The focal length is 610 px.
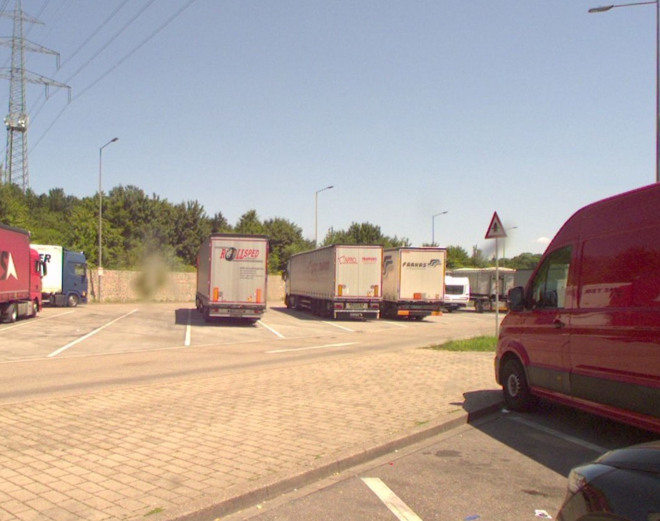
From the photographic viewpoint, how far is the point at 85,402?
286 inches

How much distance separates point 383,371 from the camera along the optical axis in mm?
11562

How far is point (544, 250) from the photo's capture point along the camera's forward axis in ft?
27.1

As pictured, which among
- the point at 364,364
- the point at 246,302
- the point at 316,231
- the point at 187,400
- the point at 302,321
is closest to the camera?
the point at 187,400

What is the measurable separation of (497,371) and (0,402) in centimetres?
677

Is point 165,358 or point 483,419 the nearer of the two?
point 483,419

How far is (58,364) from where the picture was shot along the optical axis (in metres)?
12.5

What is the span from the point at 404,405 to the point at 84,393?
166 inches

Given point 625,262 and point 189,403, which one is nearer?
point 625,262

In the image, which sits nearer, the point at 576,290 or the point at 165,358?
the point at 576,290

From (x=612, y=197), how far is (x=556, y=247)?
112 centimetres

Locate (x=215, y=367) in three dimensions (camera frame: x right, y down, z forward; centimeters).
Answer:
(-239, 215, 1230)

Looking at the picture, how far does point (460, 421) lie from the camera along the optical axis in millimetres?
7826

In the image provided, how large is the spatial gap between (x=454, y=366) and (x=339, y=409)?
540cm

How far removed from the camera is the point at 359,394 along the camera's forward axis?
8915 mm

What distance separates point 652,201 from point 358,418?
3.49 m

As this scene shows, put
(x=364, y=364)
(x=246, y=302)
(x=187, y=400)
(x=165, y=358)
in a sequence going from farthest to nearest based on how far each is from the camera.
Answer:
1. (x=246, y=302)
2. (x=165, y=358)
3. (x=364, y=364)
4. (x=187, y=400)

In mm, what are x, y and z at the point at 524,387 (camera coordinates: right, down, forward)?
(2324, 1608, 8537)

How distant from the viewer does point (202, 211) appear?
200 ft

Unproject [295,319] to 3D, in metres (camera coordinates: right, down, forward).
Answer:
(-2.10, 3.13, 33.81)

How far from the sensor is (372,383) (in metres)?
10.0

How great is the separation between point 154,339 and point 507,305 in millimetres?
13817

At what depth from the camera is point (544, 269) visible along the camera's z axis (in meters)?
8.29
